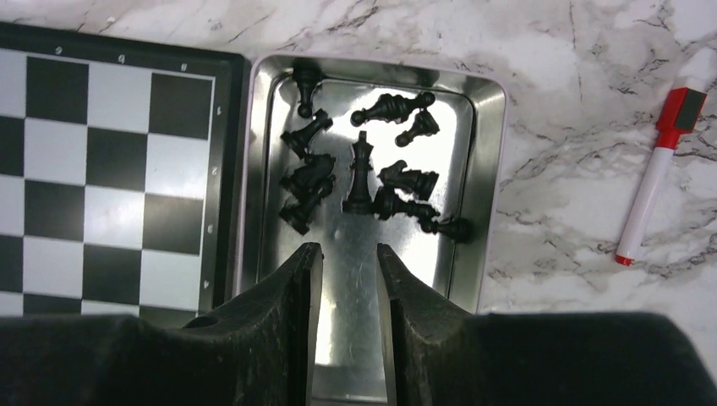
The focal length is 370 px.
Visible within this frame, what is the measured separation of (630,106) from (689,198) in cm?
6.8

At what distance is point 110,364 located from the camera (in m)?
0.032

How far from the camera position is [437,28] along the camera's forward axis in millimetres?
204

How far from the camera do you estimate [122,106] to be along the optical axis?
0.190 metres

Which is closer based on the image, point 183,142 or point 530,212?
point 183,142

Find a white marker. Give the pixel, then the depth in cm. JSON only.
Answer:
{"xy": [652, 192], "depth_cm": 21.0}

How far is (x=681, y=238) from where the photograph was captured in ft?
0.729

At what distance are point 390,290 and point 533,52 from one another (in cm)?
18.1

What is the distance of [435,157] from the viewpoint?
21.1 cm

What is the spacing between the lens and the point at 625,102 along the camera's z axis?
0.211m

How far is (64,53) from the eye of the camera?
0.609 feet

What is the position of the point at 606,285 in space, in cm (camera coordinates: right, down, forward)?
(15.3, 5.0, 22.5)

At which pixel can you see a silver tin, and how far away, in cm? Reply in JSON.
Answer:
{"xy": [490, 169], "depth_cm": 17.4}

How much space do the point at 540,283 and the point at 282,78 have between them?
19.5cm

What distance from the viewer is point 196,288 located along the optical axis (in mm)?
203

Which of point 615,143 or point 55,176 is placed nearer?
point 55,176

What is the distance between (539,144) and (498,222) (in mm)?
51

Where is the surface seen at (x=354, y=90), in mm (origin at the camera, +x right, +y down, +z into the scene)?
(-3, -64, 205)
